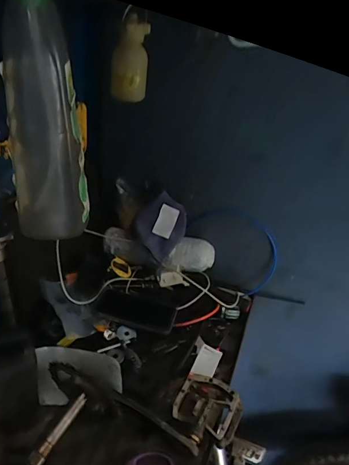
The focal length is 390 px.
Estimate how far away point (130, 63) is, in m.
0.439
